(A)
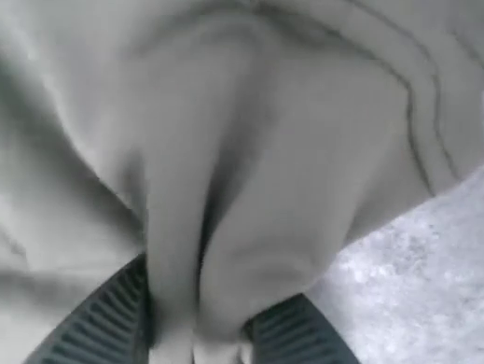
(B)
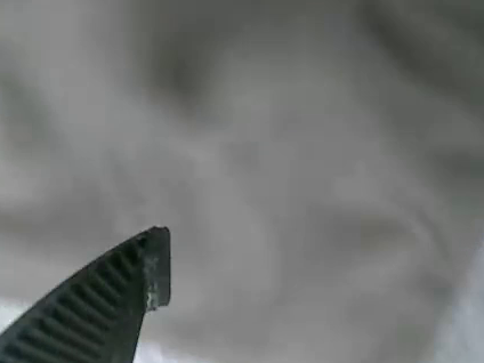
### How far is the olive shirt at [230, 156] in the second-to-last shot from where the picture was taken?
12.4 centimeters

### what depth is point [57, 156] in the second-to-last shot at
13.2 centimeters

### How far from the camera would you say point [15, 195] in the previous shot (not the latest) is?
13.4 centimeters

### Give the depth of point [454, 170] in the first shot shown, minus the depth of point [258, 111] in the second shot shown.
-3.8 centimeters

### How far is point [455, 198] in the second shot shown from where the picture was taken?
17.2 centimeters

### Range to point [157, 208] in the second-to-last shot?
12.7 centimeters

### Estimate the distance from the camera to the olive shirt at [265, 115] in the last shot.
16.4 centimeters

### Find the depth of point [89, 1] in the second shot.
15.3 centimeters

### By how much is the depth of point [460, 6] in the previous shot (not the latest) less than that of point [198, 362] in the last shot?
9.2 centimeters

